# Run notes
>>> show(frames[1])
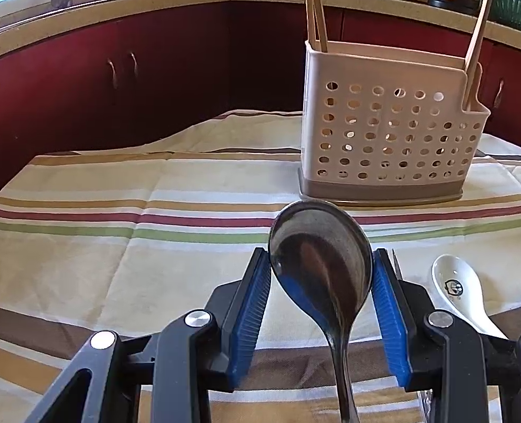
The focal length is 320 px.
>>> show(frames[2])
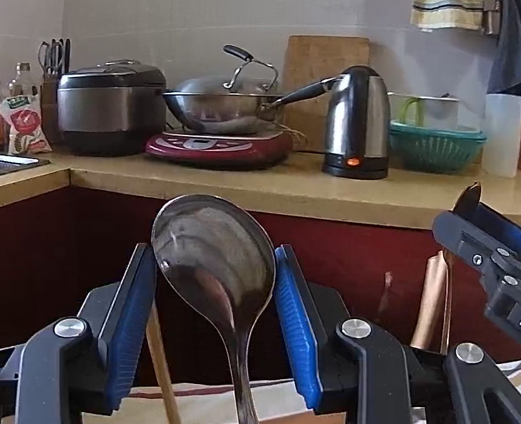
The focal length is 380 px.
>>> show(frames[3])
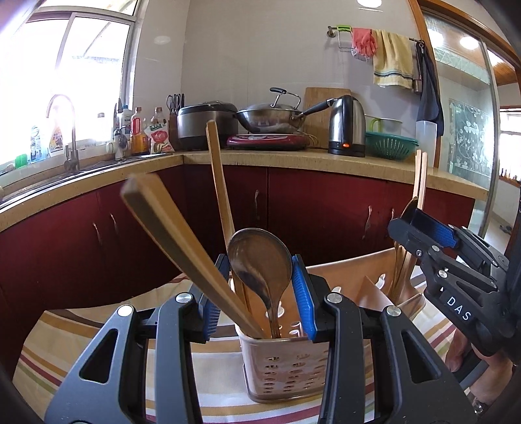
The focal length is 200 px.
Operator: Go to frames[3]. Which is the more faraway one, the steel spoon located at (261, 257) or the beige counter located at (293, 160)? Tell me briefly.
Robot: the beige counter
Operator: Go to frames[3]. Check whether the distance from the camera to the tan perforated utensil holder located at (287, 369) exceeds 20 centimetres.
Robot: nope
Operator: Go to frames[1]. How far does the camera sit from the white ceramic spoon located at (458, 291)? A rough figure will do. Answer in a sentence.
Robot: It's about 21 centimetres away.
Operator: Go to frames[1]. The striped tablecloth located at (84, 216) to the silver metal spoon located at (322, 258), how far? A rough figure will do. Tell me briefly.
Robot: Approximately 28 centimetres.
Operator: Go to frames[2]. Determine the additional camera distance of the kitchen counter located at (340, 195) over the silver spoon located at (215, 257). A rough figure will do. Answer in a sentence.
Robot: I'd say 52 centimetres.
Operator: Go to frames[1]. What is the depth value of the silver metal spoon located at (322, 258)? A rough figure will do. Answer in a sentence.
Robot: The depth is 11 centimetres.
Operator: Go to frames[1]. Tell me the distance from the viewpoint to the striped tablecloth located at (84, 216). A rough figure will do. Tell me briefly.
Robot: Close to 30 centimetres.
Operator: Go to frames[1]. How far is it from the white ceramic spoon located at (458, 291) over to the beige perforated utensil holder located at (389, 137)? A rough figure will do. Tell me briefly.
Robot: Around 14 centimetres.
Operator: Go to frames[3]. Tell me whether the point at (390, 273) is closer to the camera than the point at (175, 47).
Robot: yep
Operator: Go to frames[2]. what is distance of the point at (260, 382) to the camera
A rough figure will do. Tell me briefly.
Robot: 49 centimetres or so.
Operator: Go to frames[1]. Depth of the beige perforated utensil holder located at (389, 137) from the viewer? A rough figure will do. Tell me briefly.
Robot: Maybe 26 centimetres.
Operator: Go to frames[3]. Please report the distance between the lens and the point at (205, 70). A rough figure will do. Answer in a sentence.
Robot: The camera is 115 centimetres from the point at (205, 70).
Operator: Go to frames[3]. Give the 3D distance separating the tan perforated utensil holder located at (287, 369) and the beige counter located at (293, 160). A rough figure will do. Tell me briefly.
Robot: Straight line: 53 centimetres.
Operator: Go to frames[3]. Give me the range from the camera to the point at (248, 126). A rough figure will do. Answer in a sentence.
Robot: It's about 80 centimetres away.
